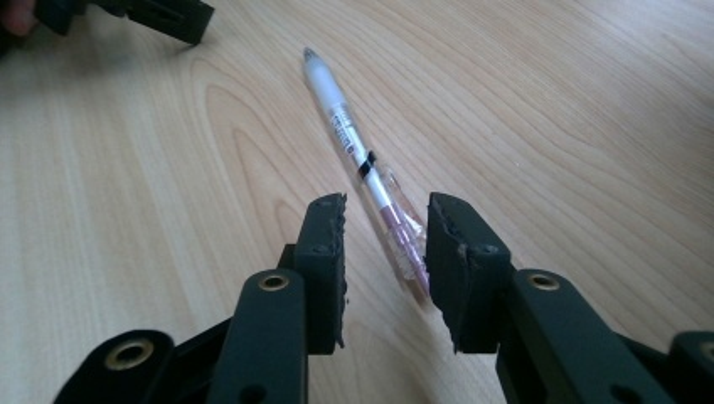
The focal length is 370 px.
As seen in the photo, which lies farther from the camera: the point at (671, 85) or the point at (546, 201)? Reply in plain English. -> As for the point at (671, 85) and the point at (546, 201), the farther away is the point at (671, 85).
The point at (71, 32) nearer to the lens than the point at (260, 130)? Answer yes or no. -> No.
Ranking the point at (330, 260) and the point at (630, 26) by distance from the camera, which comes out farther? Reply in plain English. -> Seen from the camera, of the point at (330, 260) and the point at (630, 26) the further one is the point at (630, 26).
